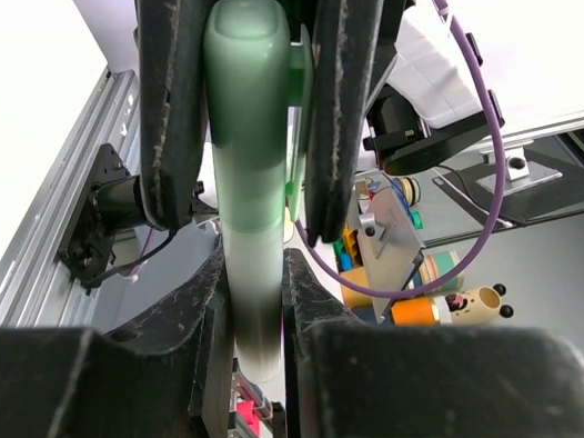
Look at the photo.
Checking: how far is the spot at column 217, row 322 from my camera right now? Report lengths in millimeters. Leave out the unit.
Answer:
87
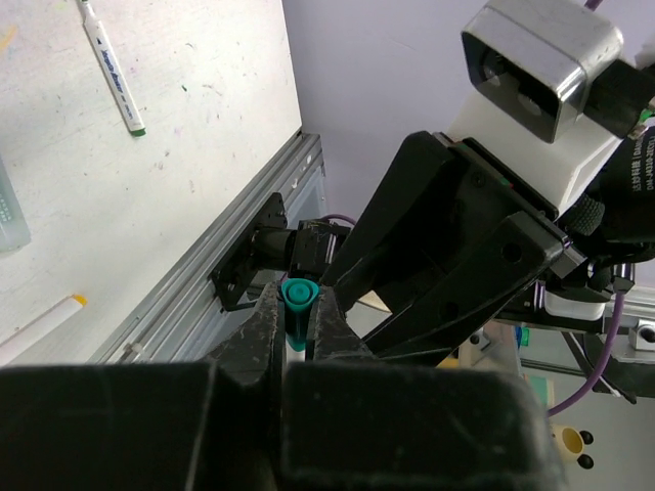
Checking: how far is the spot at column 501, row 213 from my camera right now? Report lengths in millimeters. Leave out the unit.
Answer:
156
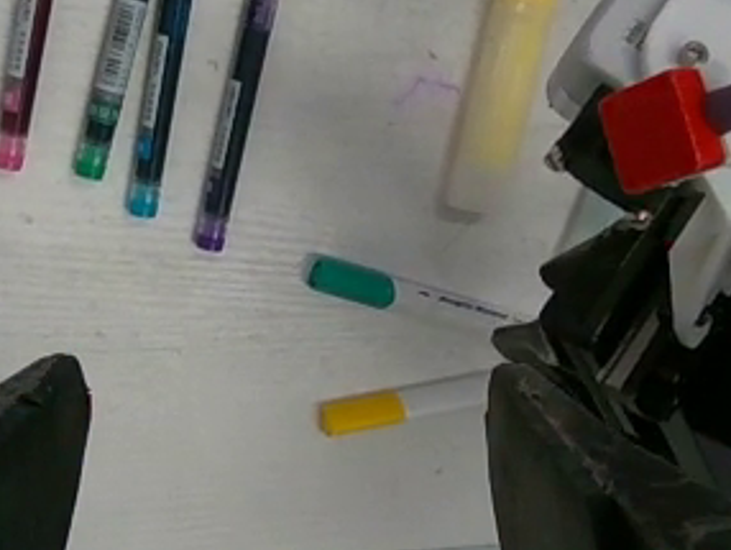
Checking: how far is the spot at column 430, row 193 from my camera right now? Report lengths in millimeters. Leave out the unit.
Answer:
378
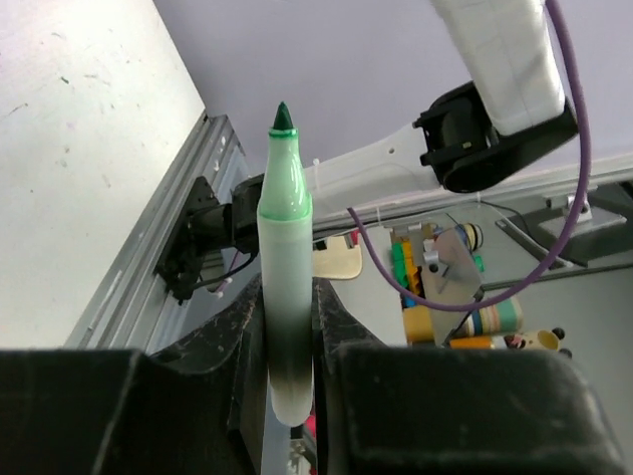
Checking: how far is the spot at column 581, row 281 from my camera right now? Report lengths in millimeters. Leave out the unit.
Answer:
3232
